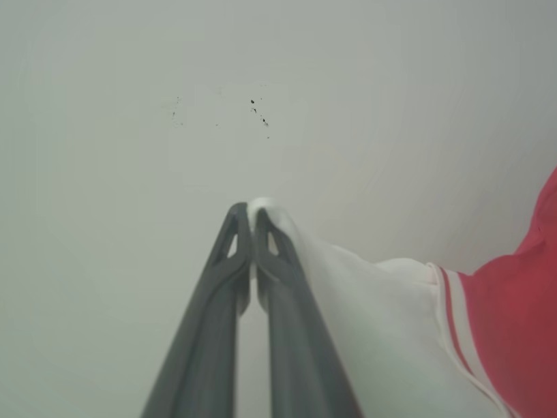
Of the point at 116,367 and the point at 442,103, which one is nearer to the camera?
the point at 116,367

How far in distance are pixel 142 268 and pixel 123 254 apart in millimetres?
29

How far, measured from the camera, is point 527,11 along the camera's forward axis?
0.49m

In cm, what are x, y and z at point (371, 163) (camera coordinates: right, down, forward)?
(13.5, -6.6, 47.9)

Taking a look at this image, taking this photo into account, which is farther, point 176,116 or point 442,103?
point 442,103

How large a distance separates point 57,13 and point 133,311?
0.38 m

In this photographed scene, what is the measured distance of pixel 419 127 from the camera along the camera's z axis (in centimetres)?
49.5

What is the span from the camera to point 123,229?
0.41 m

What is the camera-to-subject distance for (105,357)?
0.41 metres

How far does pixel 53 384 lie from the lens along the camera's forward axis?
0.40 metres

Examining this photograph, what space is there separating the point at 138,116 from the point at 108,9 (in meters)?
0.14

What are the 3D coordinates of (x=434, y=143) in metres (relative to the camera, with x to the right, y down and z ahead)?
(0.237, -0.099, 0.503)

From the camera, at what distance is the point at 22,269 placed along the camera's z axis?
39.1 cm

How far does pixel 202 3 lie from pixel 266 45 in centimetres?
9.8

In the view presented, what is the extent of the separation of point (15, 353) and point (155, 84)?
362mm

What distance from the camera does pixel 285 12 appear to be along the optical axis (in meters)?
0.44

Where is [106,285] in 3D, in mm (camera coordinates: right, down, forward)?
(-213, 95, 413)

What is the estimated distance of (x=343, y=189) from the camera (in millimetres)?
467

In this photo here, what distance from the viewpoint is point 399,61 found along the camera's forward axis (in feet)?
1.55

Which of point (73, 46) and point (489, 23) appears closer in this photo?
point (73, 46)

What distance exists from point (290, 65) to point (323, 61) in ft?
0.16
